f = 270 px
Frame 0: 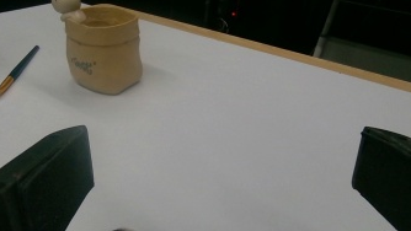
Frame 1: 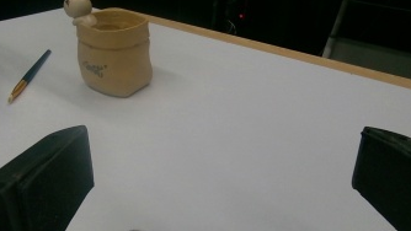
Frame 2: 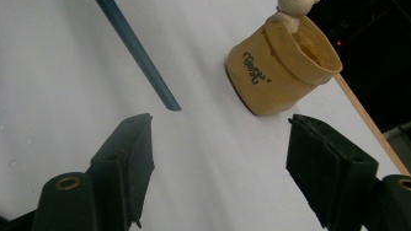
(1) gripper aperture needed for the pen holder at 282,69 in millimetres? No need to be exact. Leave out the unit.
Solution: 100
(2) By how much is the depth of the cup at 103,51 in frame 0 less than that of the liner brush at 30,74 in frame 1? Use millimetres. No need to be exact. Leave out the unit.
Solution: 66
